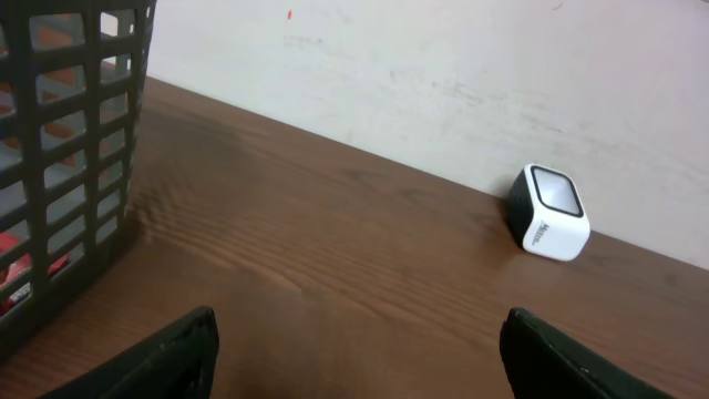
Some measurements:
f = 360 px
Robot, how far forward along the gripper's axis is the grey basket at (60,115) from your fingertips? 100 mm.
gripper to the grey basket: go left or go right? Left.
Operator here: in the gripper camera, should I jog up or down to aim at the grey basket? Up.
